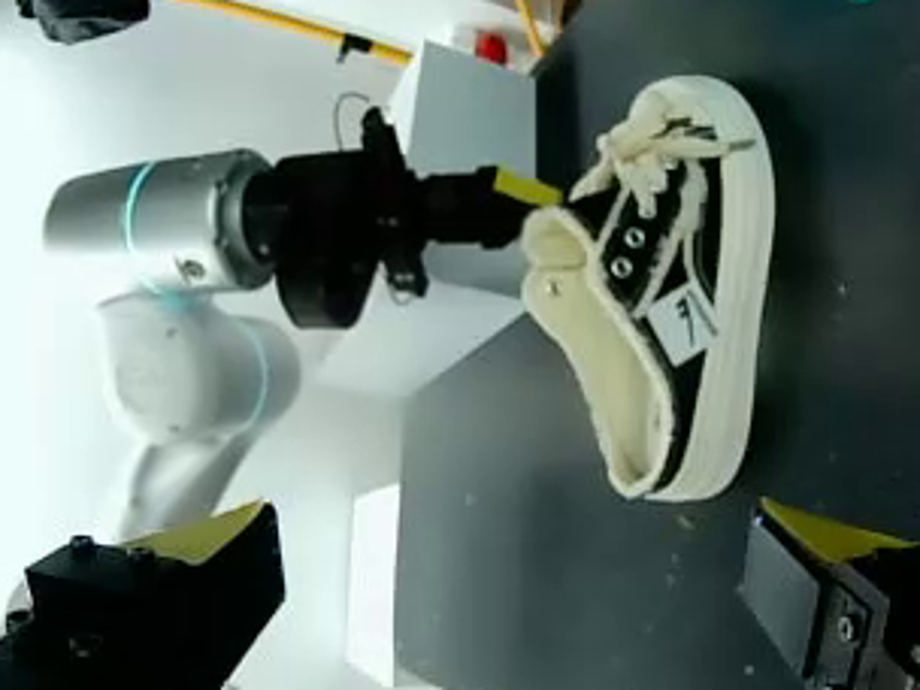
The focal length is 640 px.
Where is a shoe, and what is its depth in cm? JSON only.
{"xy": [646, 282], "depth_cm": 32.0}
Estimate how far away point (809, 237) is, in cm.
31.4
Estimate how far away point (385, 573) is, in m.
1.302
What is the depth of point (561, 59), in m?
0.668
